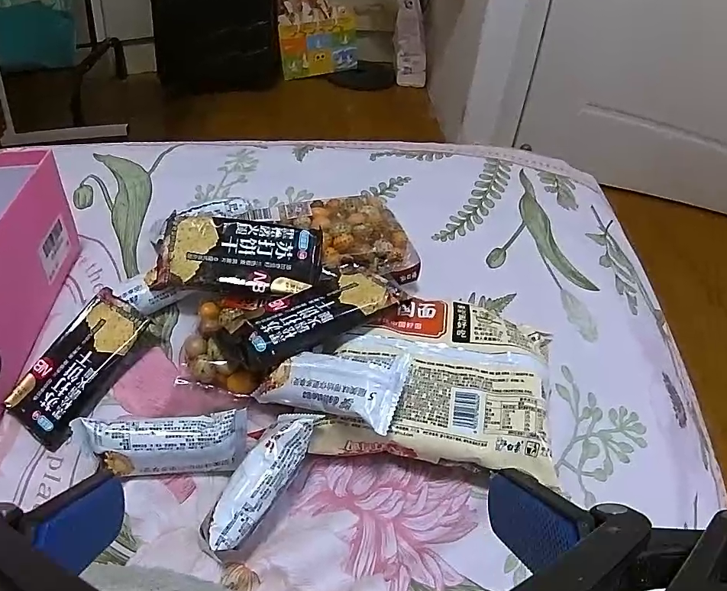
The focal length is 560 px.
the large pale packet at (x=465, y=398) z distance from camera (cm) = 35.2
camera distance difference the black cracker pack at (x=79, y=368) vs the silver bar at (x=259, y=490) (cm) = 5.9
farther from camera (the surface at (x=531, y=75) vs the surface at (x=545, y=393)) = surface at (x=531, y=75)
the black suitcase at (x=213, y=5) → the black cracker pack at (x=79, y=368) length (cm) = 141.6
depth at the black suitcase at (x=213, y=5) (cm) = 144.4
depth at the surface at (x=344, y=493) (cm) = 33.8
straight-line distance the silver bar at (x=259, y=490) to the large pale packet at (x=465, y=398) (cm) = 13.9
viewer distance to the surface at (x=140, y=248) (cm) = 48.0
